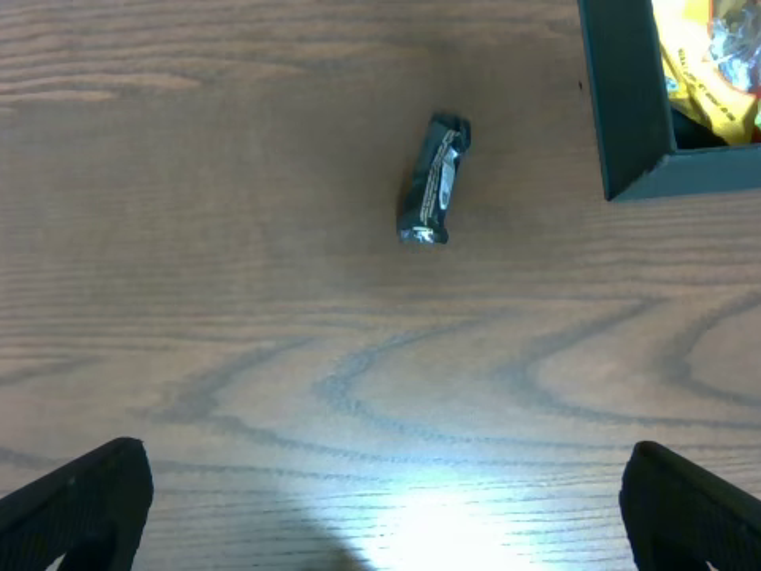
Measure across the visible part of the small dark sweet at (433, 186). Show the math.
Actual span: about 8.4 cm
Opposite edges: (420, 242), (450, 114)
Apparent span = sqrt((450 - 420)^2 + (242 - 114)^2) = 131 px
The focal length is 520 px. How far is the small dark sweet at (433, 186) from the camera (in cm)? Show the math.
Distance = focal length * actual span / apparent span = 520 * 8.4 / 131 = 33.3 cm
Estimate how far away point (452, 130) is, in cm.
31.4
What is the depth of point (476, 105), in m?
0.339
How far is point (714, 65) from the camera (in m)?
0.274
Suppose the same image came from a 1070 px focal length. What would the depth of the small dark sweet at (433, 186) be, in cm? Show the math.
Distance = focal length * actual span / apparent span = 1070 * 8.4 / 131 = 68.6 cm
